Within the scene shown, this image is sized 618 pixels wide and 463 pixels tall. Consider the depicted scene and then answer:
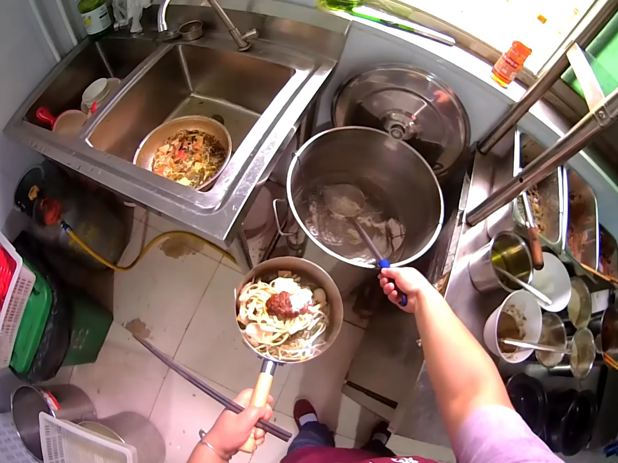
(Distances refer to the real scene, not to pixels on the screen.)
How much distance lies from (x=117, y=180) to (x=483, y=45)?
1.001 meters

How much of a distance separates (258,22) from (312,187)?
0.561 meters

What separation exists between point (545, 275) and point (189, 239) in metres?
1.473

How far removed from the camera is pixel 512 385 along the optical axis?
510 mm

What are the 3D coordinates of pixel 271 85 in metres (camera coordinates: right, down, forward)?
(-0.112, -0.427, 0.807)

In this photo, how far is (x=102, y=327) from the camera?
3.985 ft

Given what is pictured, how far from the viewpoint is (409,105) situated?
43.75 inches

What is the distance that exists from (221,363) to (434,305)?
3.647ft

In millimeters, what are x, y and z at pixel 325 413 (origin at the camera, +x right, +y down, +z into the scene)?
(63, 800, 1158)

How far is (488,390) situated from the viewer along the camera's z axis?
29.7 cm

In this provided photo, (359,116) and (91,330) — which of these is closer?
(359,116)

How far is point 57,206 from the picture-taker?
0.779m

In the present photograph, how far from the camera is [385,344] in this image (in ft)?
3.089

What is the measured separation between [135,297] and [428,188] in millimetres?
1391

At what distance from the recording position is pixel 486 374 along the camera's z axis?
1.045 feet

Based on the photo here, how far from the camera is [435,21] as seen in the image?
0.673 metres

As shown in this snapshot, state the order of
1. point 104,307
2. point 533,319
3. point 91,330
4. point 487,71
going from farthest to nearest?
point 104,307
point 91,330
point 487,71
point 533,319

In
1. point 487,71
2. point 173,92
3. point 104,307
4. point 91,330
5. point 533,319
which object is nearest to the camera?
point 533,319

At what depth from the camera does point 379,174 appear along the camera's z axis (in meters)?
0.948

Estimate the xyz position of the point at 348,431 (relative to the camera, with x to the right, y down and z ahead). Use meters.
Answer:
(0.184, 0.970, 1.233)

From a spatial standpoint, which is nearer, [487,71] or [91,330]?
[487,71]

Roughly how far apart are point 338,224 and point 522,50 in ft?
2.607

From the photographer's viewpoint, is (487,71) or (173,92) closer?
(487,71)
